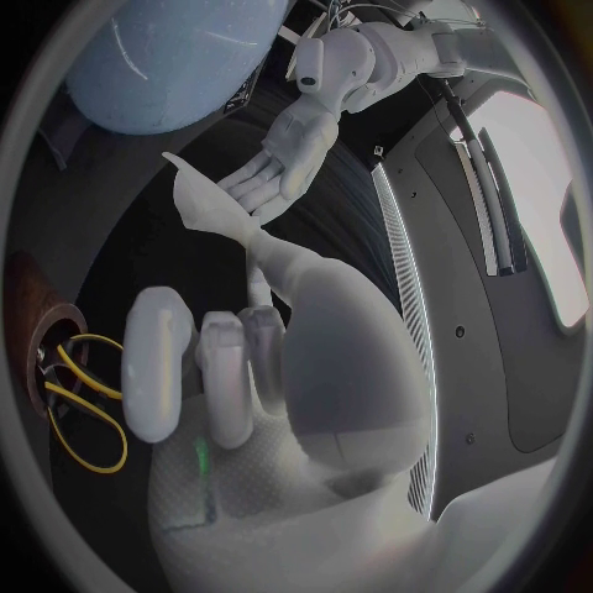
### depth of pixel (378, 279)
51.4 in

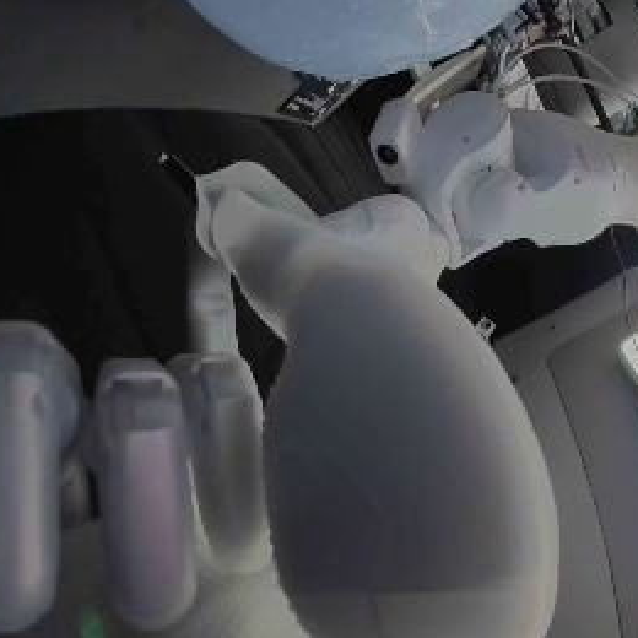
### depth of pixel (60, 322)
16.4 in

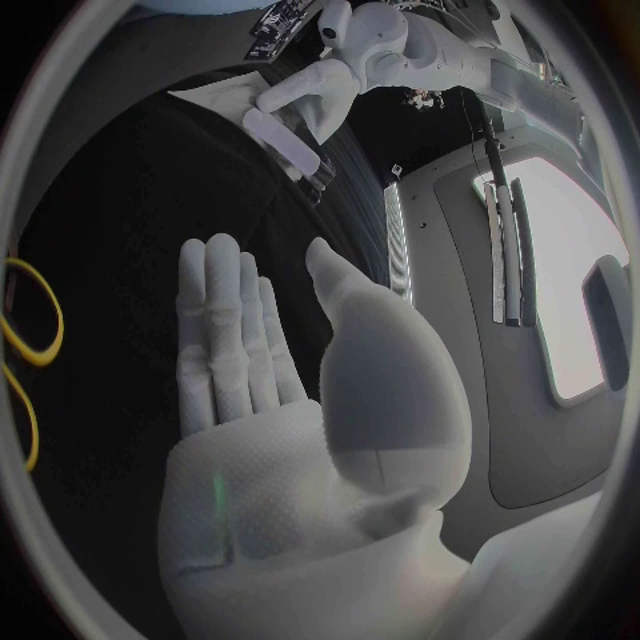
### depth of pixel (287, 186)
31.7 in

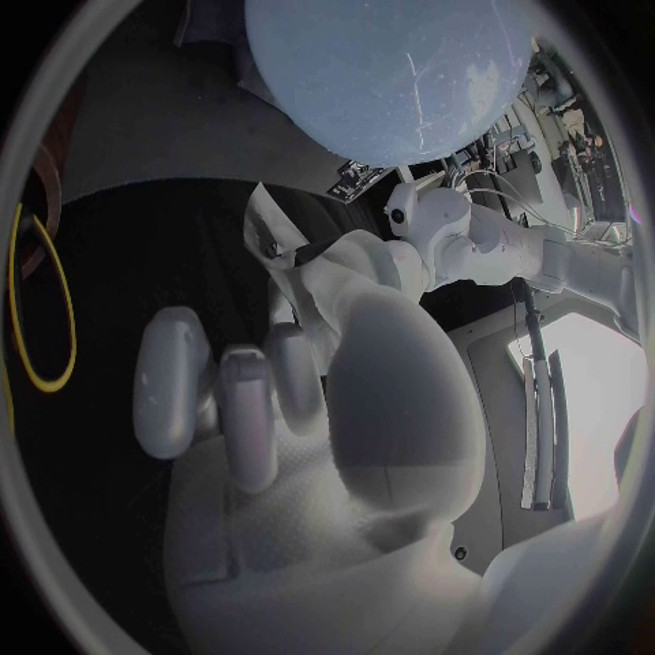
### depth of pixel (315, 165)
13.4 in

